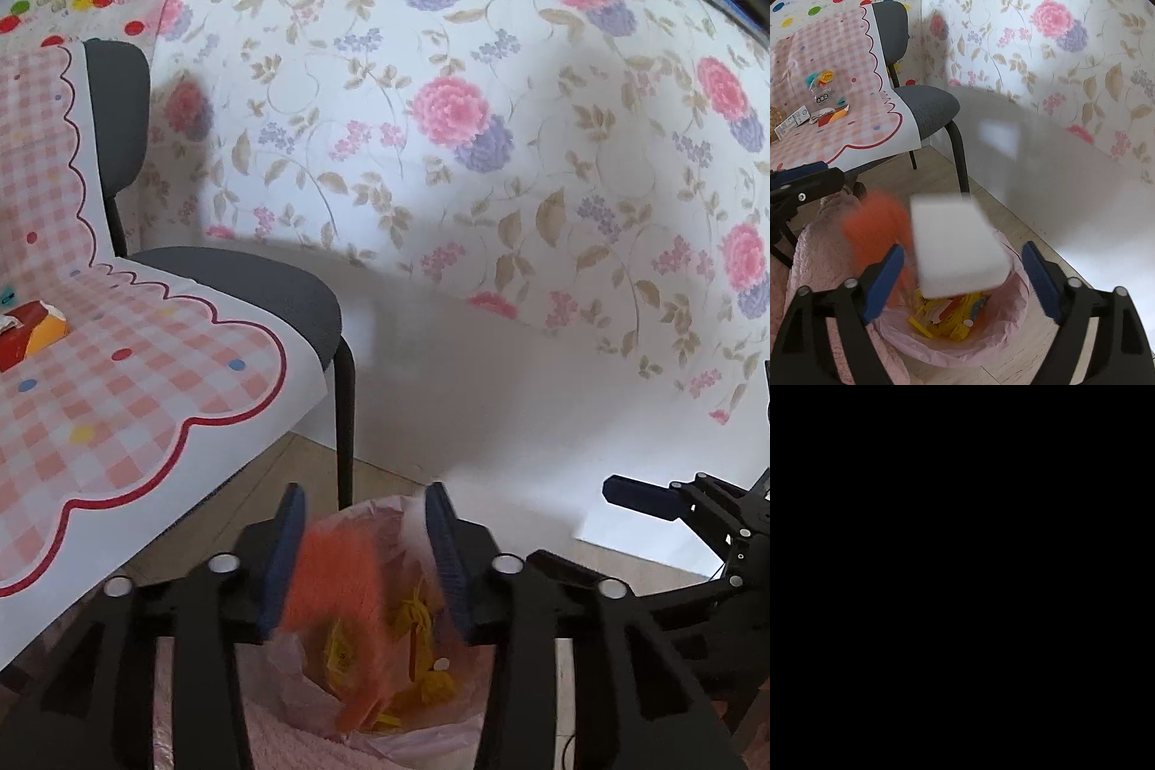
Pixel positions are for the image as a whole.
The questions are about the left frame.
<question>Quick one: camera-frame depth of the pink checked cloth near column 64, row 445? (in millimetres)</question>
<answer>126</answer>
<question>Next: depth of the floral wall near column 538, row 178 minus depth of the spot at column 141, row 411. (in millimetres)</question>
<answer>246</answer>
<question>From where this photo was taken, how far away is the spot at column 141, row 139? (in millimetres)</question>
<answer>325</answer>
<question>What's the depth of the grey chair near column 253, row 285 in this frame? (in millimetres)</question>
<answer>288</answer>
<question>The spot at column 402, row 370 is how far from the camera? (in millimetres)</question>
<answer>629</answer>
